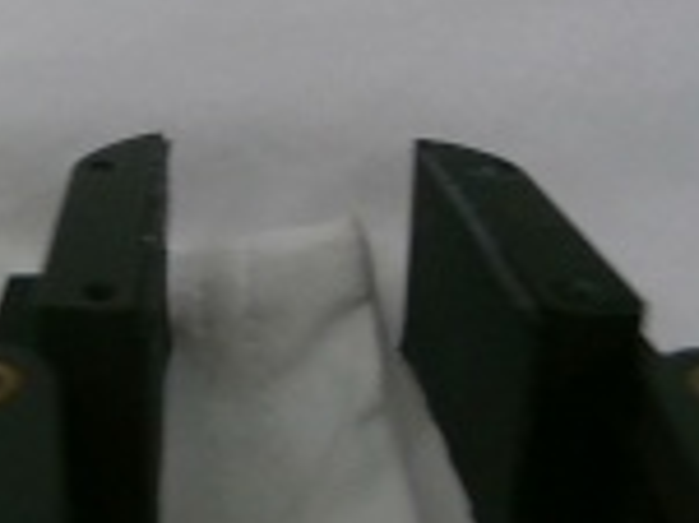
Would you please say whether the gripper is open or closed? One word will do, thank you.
Open
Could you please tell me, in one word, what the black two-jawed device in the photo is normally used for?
Gripping
Determine the distance from the point at 377,39 to the hem at 289,372.
1.7 inches
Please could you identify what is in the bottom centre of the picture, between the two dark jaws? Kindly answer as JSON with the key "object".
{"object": "white cloth"}
